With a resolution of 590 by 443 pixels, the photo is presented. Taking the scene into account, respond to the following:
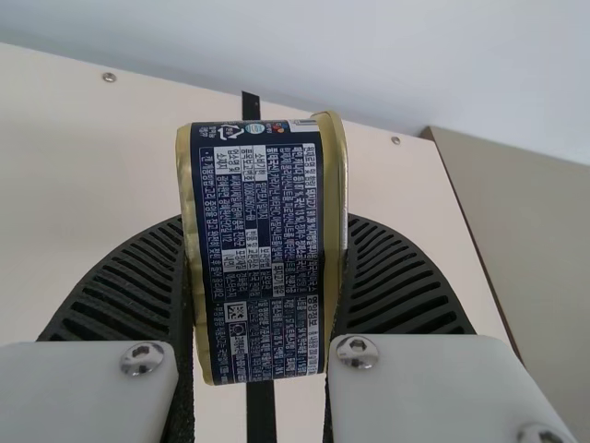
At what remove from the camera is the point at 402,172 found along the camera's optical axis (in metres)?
0.532

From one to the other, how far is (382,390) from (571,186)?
2.891 feet

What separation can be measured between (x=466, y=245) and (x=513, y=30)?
0.308 metres

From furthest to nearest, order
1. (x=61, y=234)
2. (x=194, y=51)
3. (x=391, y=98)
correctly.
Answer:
(x=391, y=98) → (x=194, y=51) → (x=61, y=234)

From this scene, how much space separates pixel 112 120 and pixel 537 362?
0.592 meters

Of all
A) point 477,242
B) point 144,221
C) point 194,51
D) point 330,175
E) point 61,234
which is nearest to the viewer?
point 330,175

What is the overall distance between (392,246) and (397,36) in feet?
1.564

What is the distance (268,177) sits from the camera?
9.8cm

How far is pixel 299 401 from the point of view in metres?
0.318

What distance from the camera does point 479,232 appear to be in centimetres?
54.2

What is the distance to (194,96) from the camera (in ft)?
1.472

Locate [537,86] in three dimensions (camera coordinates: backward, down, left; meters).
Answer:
(-0.596, -0.224, -0.403)

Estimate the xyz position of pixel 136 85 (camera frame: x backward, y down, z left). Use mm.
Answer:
(-423, -160, 187)

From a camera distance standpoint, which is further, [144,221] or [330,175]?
[144,221]

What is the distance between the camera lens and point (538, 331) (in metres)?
0.491

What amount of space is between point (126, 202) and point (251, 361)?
0.288m

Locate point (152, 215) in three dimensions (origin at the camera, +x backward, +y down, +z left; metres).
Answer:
(-0.352, -0.006, 0.139)

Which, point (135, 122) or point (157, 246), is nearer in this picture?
point (157, 246)

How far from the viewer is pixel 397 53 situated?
0.509 meters

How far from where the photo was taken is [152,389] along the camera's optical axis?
0.182ft

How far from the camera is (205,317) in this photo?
104 millimetres

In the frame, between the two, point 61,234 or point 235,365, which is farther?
point 61,234
